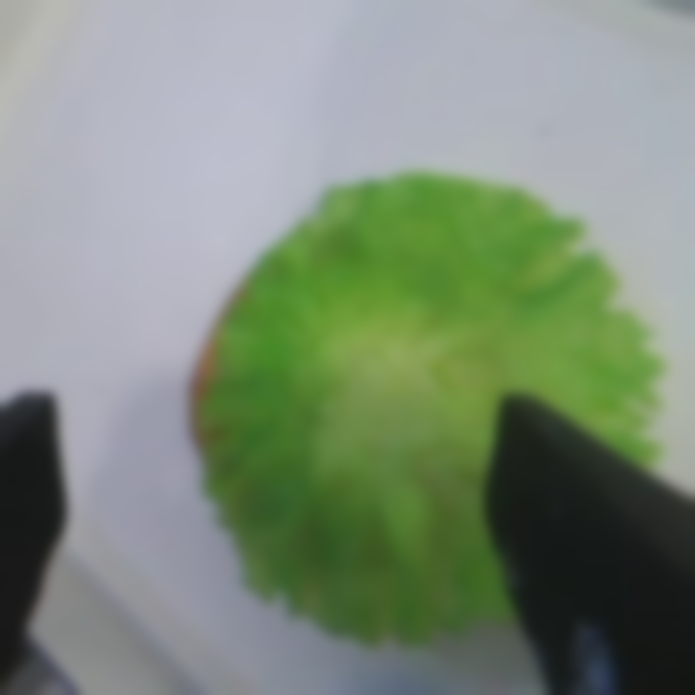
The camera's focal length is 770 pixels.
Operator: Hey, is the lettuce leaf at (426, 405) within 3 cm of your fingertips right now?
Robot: No
